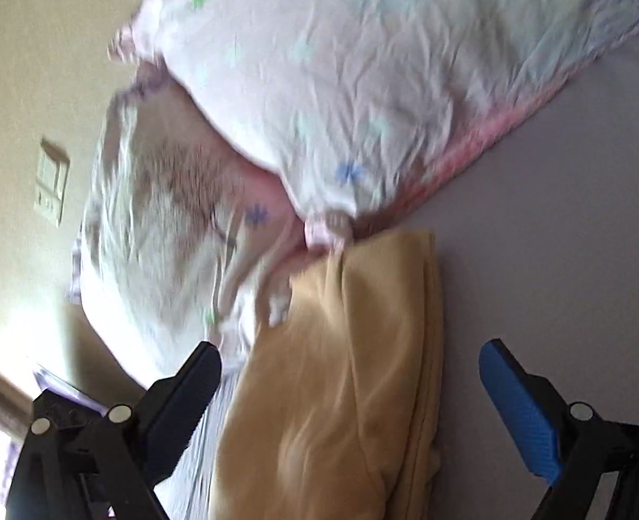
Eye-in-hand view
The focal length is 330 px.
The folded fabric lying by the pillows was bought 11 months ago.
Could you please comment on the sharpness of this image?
Rather soft and slightly blurry.
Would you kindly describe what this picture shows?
A gripper with two fingers is held over a bed with floral-patterned pillows and a piece of folded soft fabric, beside a wall with a switch plate.
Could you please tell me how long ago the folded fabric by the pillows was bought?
11 months ago.
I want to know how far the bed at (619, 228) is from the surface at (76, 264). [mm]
735 mm
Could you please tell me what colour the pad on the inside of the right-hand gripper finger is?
The pad on the right-hand gripper finger is blue.
